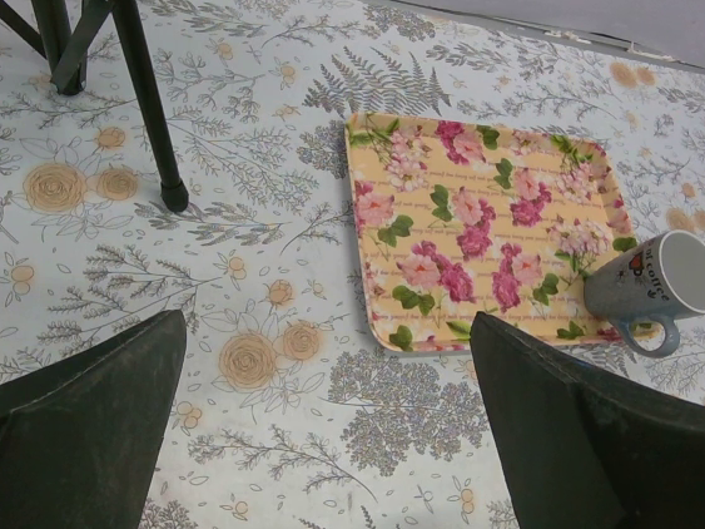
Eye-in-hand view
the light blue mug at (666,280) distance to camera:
36.6 cm.
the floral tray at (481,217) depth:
44.6 cm.
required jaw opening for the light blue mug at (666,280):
9.5 cm.
